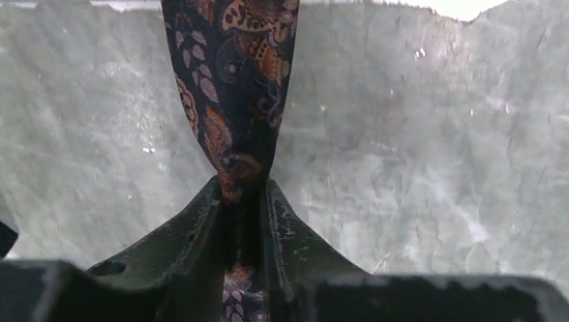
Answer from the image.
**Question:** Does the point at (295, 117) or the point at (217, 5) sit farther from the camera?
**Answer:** point at (295, 117)

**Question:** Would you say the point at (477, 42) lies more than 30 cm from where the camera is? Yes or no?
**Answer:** No.

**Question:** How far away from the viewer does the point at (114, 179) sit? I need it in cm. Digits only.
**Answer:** 15.6

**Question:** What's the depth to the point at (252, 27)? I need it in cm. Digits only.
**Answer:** 10.7

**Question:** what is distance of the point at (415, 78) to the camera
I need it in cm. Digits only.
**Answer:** 13.3

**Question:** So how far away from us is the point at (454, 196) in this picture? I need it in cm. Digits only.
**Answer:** 15.8

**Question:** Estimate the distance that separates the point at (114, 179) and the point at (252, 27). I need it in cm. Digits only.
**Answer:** 8.2

